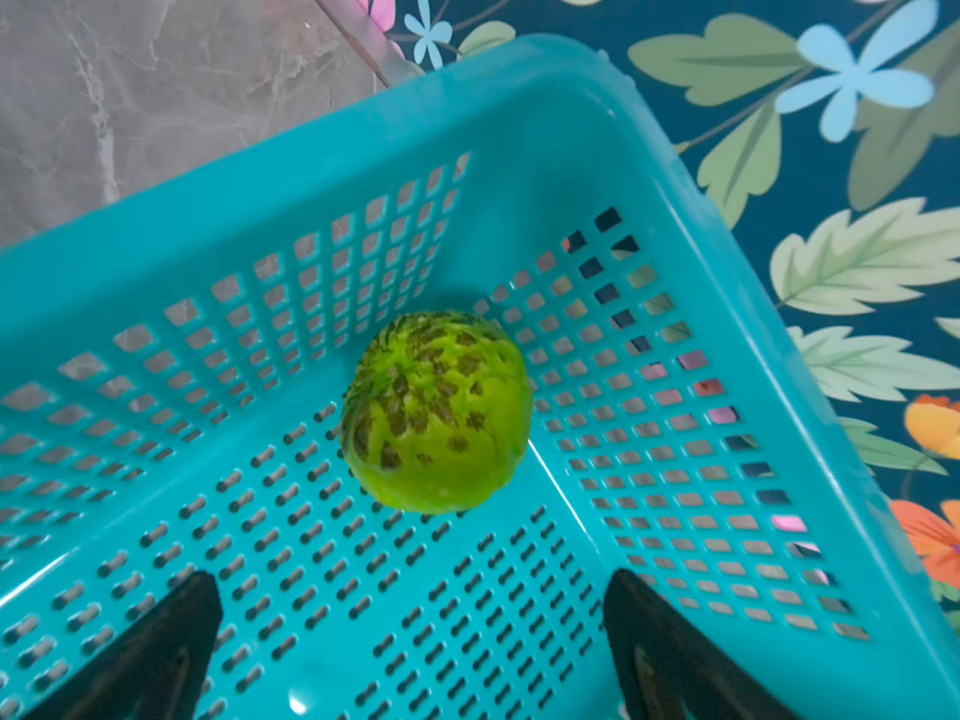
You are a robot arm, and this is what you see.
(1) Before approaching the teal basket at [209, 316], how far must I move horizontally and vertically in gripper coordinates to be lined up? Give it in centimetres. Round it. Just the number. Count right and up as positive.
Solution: -5, 5
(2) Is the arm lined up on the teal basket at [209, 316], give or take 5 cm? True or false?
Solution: false
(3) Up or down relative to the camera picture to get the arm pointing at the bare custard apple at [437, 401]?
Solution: up
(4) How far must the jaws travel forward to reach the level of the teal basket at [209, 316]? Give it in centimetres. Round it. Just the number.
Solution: 3
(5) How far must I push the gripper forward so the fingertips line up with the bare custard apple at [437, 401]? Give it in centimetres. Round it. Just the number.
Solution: 4
